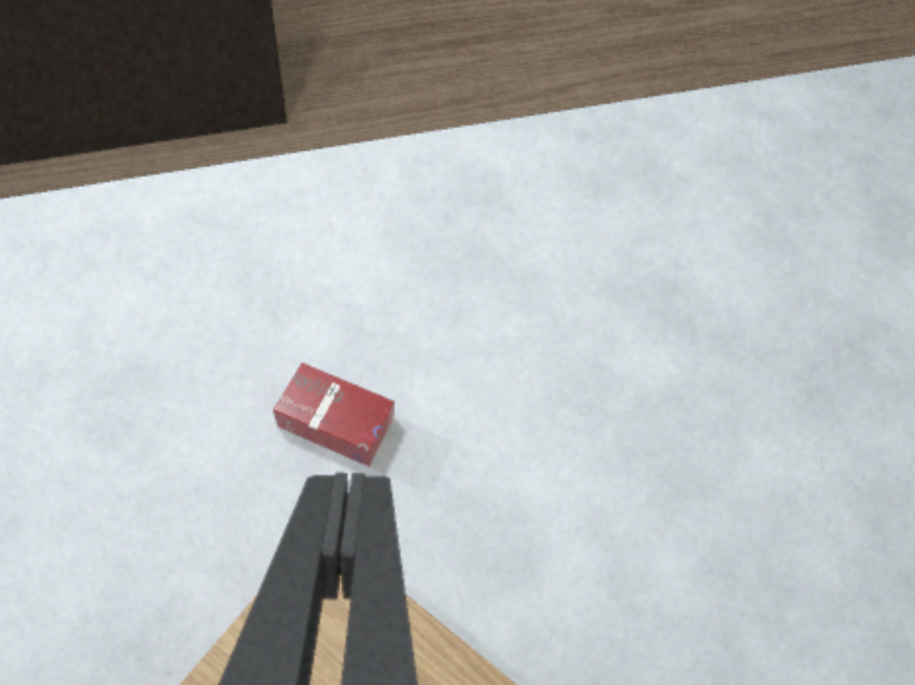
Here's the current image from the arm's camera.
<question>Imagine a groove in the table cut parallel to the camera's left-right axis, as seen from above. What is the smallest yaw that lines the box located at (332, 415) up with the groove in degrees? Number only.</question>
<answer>22</answer>
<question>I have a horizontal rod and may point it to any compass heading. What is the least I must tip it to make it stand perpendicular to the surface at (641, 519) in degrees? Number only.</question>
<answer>90</answer>
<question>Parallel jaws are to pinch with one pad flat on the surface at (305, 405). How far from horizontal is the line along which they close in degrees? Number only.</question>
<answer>90</answer>
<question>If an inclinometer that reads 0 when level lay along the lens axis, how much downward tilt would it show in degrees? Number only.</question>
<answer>59</answer>
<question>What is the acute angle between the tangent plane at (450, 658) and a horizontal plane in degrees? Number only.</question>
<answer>0</answer>
